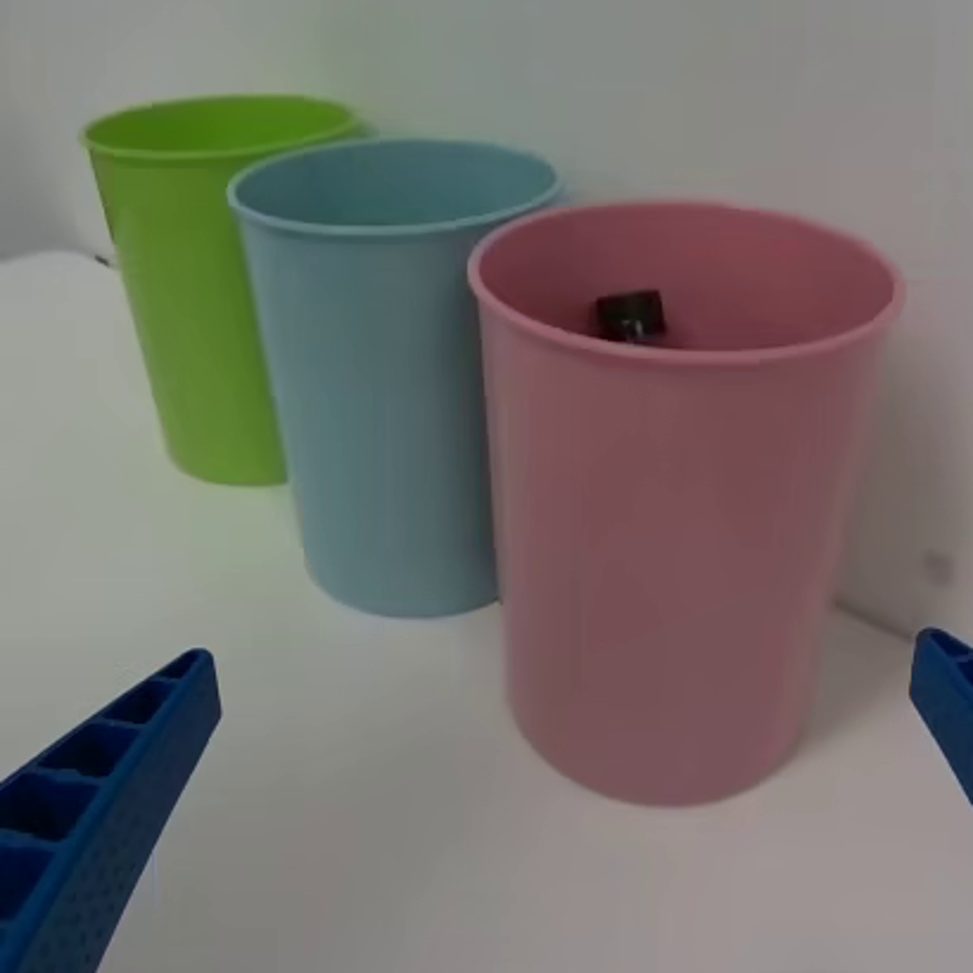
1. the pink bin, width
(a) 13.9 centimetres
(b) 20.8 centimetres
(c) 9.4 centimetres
(a)
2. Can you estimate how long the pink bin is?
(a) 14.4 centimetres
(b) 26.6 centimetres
(b)
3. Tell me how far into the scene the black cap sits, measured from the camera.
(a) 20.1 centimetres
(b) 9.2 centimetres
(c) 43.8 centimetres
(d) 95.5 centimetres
(c)
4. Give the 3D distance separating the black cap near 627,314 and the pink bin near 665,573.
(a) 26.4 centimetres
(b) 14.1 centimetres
(b)
